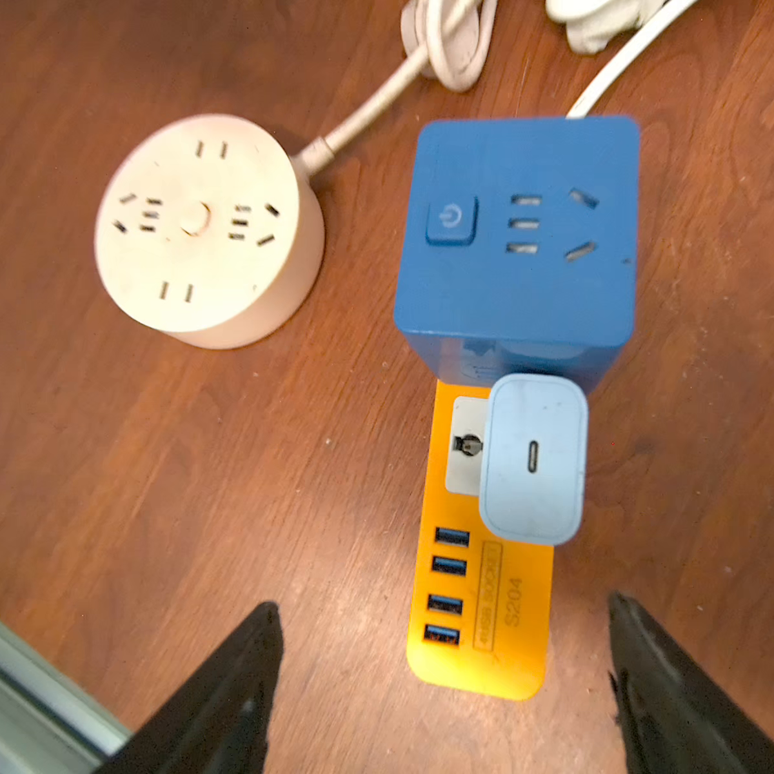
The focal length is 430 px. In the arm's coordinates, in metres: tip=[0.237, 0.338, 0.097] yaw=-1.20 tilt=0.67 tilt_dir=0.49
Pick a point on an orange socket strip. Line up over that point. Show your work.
Orange socket strip: pixel (511, 602)
Where the gripper would land: (470, 570)
Error right in the picture ≈ 0.015 m
Error up in the picture ≈ -0.009 m
Picture right, in the arm's axes = (cos(yaw), sin(yaw)) = (cos(-1.20), sin(-1.20)) = (0.362, -0.932)
Picture up, in the arm's axes = (-sin(yaw), cos(yaw)) = (0.932, 0.362)
Move = error right × picture right + error up × picture up = 0.015 × (0.362, -0.932) + (-0.009) × (0.932, 0.362) = (-0.003, -0.017) m
Target = tip + move = (0.237, 0.338) + (-0.003, -0.017) = (0.234, 0.321) m
Distance to move = √((-0.003)² + (-0.017)²) = 0.017 m
Lined up before the move (within 0.02 m)? 0.017 < 0.02, so yes
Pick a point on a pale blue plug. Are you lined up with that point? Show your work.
Pale blue plug: pixel (533, 458)
Where the gripper would land: (470, 570)
Error right in the picture ≈ 0.020 m
Error up in the picture ≈ 0.035 m
Picture right, in the arm's axes = (cos(yaw), sin(yaw)) = (cos(-1.20), sin(-1.20)) = (0.362, -0.932)
Picture up, in the arm's axes = (-sin(yaw), cos(yaw)) = (0.932, 0.362)
Move = error right × picture right + error up × picture up = 0.020 × (0.362, -0.932) + 0.035 × (0.932, 0.362) = (0.040, -0.006) m
Target = tip + move = (0.237, 0.338) + (0.040, -0.006) = (0.277, 0.332) m
Distance to move = √(0.040² + (-0.006)²) = 0.040 m
Lined up (within 0.02 m)? 0.040 ≥ 0.02, so no
